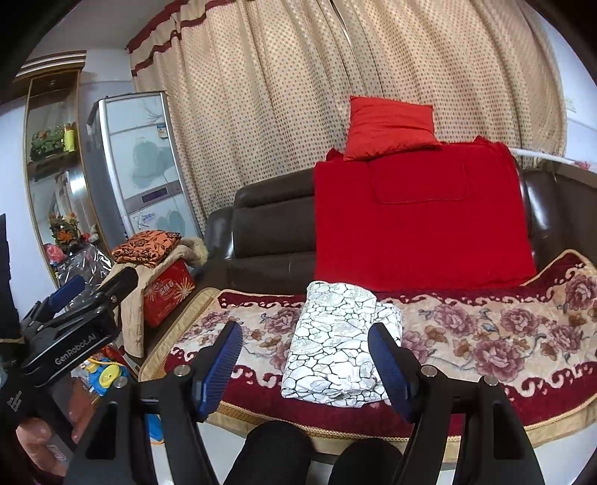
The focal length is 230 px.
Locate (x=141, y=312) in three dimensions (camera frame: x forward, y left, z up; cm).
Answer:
(66.1, 56.7, -17.5)

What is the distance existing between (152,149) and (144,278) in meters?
0.909

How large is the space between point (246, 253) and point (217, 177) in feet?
1.846

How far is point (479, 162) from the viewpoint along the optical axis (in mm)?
648

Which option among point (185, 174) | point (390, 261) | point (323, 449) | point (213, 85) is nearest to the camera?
point (323, 449)

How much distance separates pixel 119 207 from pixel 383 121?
1.390 meters

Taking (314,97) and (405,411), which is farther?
(314,97)

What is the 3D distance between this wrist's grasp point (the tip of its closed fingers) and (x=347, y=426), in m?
0.377

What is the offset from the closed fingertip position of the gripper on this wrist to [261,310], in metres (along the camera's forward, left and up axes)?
(0.696, 0.148, -0.136)

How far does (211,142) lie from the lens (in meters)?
1.178

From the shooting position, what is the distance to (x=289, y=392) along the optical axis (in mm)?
430

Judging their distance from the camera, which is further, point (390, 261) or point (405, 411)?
point (390, 261)

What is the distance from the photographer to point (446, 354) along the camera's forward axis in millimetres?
417

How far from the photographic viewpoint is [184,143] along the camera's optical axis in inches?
48.13

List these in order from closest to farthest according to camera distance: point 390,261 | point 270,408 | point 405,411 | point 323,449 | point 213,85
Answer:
point 405,411
point 323,449
point 270,408
point 390,261
point 213,85

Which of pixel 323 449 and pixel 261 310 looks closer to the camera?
pixel 323 449

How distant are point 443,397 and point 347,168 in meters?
0.945

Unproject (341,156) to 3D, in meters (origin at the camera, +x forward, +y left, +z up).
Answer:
(0.998, -0.185, 0.500)

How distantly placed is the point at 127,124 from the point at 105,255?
791 millimetres

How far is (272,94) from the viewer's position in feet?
3.132

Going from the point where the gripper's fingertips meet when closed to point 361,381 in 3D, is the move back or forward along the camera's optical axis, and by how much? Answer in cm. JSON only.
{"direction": "forward", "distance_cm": 25.3}

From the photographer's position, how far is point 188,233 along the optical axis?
4.485ft

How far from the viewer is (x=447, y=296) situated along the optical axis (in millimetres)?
615

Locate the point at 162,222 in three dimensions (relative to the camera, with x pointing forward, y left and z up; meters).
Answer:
(1.190, 0.833, 0.240)

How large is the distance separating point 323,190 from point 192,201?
0.940 metres

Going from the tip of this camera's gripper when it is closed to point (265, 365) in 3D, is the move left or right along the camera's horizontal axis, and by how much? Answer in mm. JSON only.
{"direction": "left", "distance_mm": 95}

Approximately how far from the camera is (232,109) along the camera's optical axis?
1.049 meters
